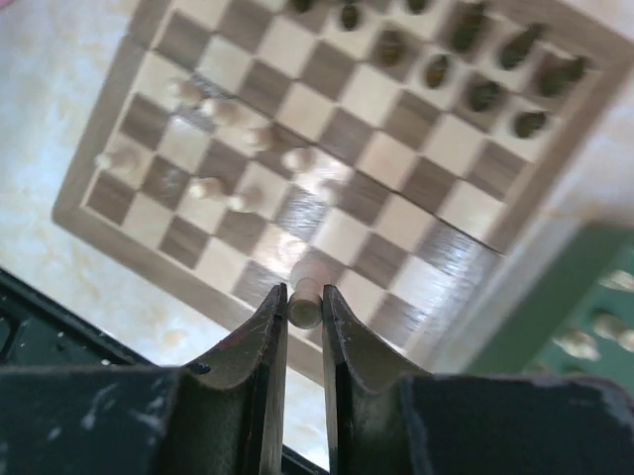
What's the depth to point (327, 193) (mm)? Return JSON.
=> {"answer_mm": 255}
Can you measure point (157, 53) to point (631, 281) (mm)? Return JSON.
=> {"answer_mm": 330}
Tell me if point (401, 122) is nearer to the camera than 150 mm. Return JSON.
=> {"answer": false}
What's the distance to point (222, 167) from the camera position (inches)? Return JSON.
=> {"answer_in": 10.3}
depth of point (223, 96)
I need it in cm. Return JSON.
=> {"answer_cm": 25.3}
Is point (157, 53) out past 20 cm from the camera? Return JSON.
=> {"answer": true}
